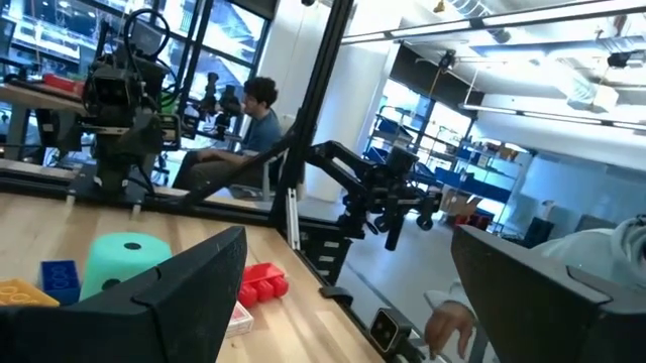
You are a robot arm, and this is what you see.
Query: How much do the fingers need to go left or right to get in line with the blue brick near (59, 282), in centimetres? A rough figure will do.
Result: 30cm to the left
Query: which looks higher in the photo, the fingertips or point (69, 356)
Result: The fingertips
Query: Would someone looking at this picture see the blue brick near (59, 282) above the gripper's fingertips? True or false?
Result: False
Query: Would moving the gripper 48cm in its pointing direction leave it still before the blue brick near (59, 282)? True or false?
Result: False
